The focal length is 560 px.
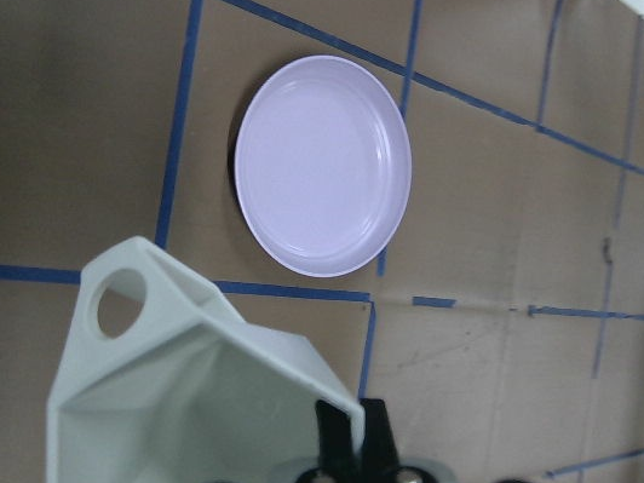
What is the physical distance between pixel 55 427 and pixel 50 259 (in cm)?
25.5

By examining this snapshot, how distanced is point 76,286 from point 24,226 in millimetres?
56

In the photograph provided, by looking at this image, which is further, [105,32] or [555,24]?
[555,24]

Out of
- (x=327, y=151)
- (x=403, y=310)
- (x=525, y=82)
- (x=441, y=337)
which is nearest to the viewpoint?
(x=327, y=151)

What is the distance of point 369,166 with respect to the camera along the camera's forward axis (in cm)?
55.7

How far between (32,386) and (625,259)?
87.5 cm

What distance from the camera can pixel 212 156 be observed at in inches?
18.21

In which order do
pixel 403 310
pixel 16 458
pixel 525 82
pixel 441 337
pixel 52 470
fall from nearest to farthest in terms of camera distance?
pixel 52 470, pixel 16 458, pixel 403 310, pixel 441 337, pixel 525 82

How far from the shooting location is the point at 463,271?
26.59 inches

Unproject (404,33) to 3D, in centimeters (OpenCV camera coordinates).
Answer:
(8.6, -21.5, 57.3)

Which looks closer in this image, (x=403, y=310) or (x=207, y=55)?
(x=207, y=55)

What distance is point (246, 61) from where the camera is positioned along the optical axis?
470 millimetres

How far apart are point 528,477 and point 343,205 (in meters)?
0.532

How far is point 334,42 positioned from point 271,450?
41.6 centimetres

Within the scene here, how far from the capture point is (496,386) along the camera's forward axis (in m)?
0.742

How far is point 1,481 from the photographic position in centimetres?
39.7

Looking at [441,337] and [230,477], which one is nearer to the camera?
[230,477]

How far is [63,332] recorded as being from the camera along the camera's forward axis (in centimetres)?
41.0

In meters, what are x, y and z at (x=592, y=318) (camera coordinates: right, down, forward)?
(0.418, 0.120, 0.875)

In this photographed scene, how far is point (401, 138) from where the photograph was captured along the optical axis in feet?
1.836

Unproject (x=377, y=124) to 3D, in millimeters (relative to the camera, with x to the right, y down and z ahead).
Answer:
(55, -117, 553)

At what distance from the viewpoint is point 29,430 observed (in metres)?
0.404

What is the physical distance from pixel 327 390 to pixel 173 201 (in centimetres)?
32.3
